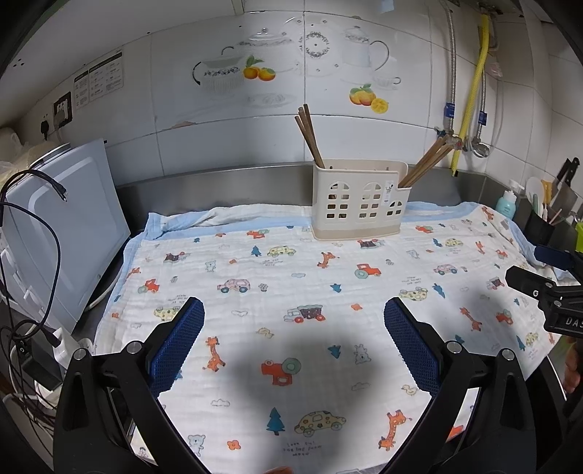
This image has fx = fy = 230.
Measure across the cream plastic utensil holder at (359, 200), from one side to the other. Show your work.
True span ≈ 15.6 cm
Edge pixels: (361, 159), (361, 238)
Span in the image = 238 − 159 = 79 px
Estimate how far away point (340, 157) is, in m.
0.493
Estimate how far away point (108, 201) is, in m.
0.342
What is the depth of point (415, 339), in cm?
7.5
